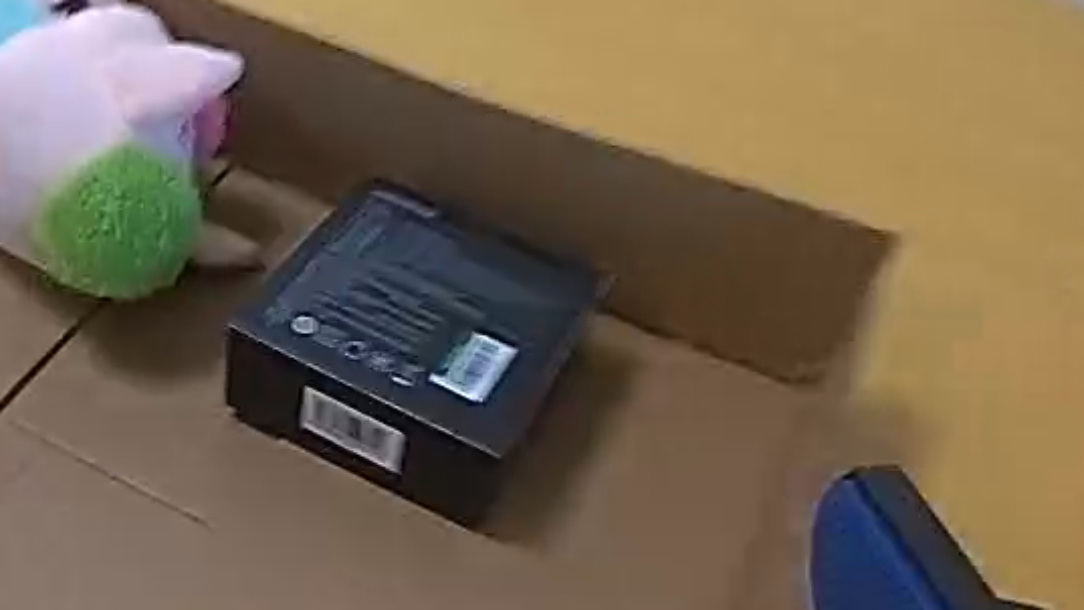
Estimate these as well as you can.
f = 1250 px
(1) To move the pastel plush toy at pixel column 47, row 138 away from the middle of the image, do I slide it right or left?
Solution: Left.
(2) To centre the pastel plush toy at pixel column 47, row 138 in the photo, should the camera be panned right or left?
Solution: Left.
